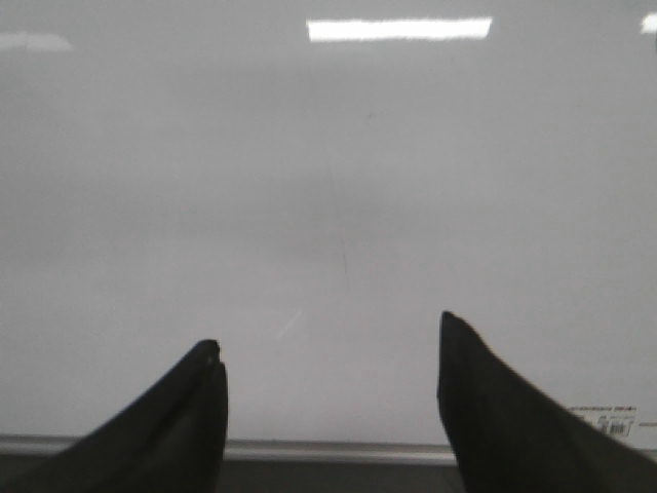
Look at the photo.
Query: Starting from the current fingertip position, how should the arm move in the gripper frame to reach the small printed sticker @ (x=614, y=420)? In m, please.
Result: Right: 0.203 m, then down: 0.183 m, then forward: 0.200 m
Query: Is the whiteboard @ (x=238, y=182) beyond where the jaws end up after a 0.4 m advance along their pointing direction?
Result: No
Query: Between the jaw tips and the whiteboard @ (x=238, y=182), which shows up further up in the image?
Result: The whiteboard @ (x=238, y=182)
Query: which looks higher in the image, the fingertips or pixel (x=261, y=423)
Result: The fingertips
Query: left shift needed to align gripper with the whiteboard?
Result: Yes
